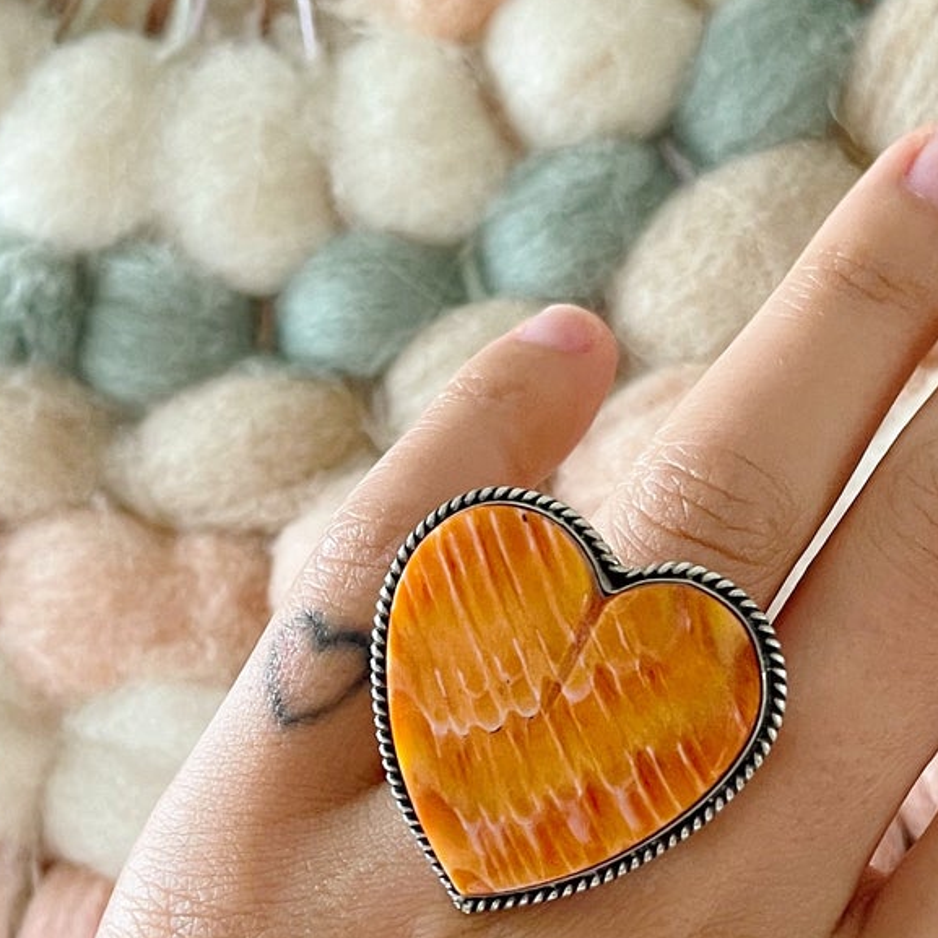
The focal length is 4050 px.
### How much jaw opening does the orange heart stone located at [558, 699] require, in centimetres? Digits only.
3.3

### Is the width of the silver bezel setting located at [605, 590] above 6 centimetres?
no

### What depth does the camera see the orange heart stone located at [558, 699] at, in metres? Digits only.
0.359

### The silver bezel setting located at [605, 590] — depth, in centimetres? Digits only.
36.1

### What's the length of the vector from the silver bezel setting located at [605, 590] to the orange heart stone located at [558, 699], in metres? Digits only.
0.011

